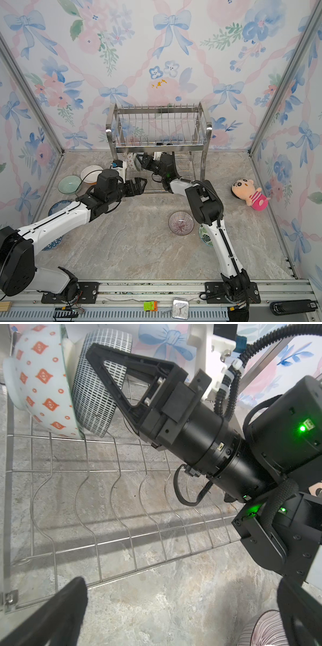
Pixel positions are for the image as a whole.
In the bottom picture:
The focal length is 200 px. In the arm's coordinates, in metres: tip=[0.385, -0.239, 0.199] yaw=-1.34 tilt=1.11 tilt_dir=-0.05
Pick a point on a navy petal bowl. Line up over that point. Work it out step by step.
Navy petal bowl: pixel (95, 392)
Going straight down, the gripper lands at: (103, 601)
Gap right in the image ≈ -0.066 m
Gap up in the image ≈ 0.165 m
Image right, in the arm's axes = (cos(yaw), sin(yaw)) = (cos(-1.34), sin(-1.34)) = (0.229, -0.973)
Image up, in the arm's axes = (-sin(yaw), cos(yaw)) = (0.973, 0.229)
Move = gap right × image right + gap up × image up = -0.066 × (0.229, -0.973) + 0.165 × (0.973, 0.229) = (0.145, 0.102) m
Target = tip + move = (0.385, -0.239) + (0.145, 0.102) = (0.530, -0.137) m
Distance to move = √(0.145² + 0.102²) = 0.177 m
Lined up already (within 0.02 m)? 0.177 ≥ 0.02, so no
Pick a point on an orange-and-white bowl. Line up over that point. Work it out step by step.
Orange-and-white bowl: pixel (40, 380)
Going straight down, the gripper lands at: (103, 601)
Gap right in the image ≈ -0.109 m
Gap up in the image ≈ 0.153 m
Image right, in the arm's axes = (cos(yaw), sin(yaw)) = (cos(-1.34), sin(-1.34)) = (0.229, -0.973)
Image up, in the arm's axes = (-sin(yaw), cos(yaw)) = (0.973, 0.229)
Move = gap right × image right + gap up × image up = -0.109 × (0.229, -0.973) + 0.153 × (0.973, 0.229) = (0.124, 0.141) m
Target = tip + move = (0.385, -0.239) + (0.124, 0.141) = (0.509, -0.098) m
Distance to move = √(0.124² + 0.141²) = 0.188 m
Lined up already (within 0.02 m)? 0.188 ≥ 0.02, so no
